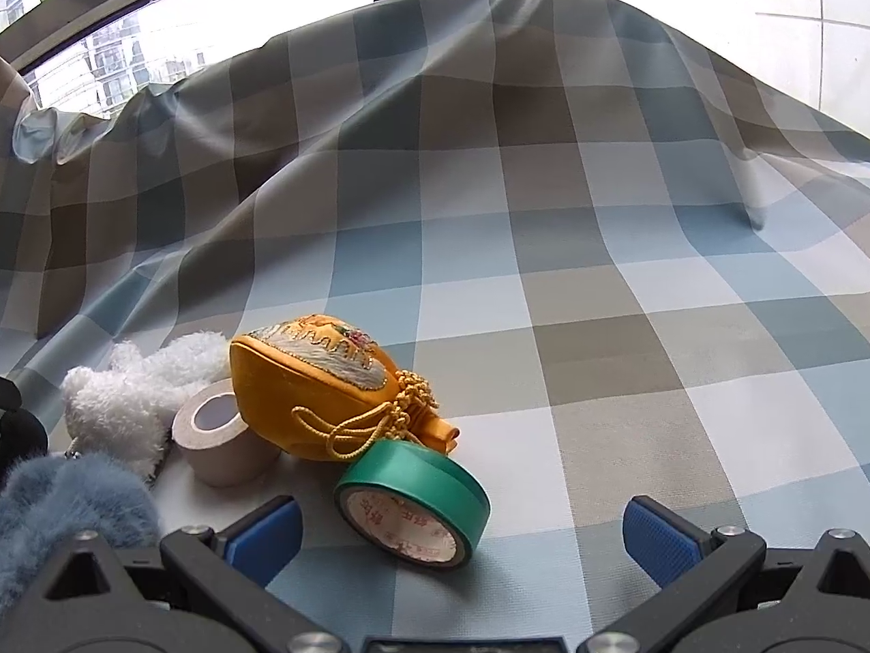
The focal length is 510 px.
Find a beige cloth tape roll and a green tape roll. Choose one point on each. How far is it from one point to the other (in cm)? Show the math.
Beige cloth tape roll: pixel (223, 451), depth ≈ 19.0 cm
Green tape roll: pixel (406, 494), depth ≈ 13.5 cm
Gap in the image plane ≈ 8.3 cm
Depth gap = 19.0 - 13.5 = 5.5 cm
Total distance = sqrt(gap in the image plane^2 + depth gap^2) = sqrt(8.3^2 + 5.5^2) = 10.0 cm
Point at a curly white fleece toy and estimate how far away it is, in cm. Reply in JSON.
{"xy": [121, 408], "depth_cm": 19.2}
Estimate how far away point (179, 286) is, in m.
0.334
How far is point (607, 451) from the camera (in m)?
0.192
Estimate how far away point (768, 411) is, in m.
0.192
